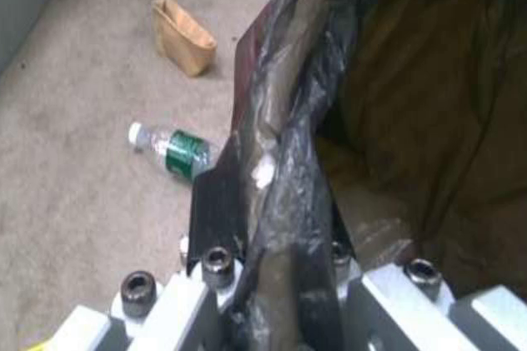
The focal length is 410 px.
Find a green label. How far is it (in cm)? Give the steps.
Location: (185, 147)
Edge pixels: (167, 147), (195, 159)
Size in pixels = √((195 − 167)² + (159 − 147)²) = 30 px
Real size ≈ 5.1 cm
Distance from the camera = focal length × real size ÷ size in pixels = 410 × 5.1 ÷ 30 = 69.7 cm
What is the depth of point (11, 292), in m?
0.596
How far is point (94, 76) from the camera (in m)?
0.877
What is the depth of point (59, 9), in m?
1.031
